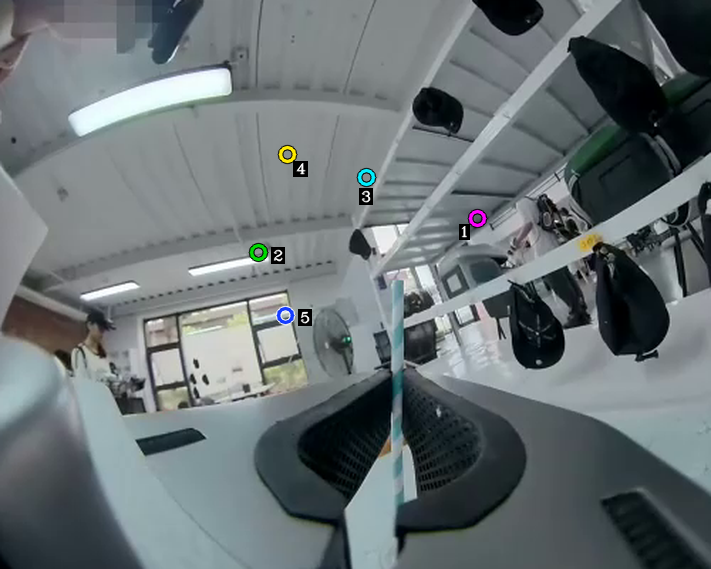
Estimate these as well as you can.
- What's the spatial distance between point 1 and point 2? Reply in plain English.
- That's roughly 3.5 meters.
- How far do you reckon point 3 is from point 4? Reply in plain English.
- Estimated: 1.0 meters.
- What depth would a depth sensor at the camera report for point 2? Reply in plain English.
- Estimated at 3.6 meters.
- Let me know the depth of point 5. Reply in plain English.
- It's about 4.6 meters away.
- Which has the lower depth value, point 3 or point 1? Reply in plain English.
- Point 1 is in front.
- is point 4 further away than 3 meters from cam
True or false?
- False
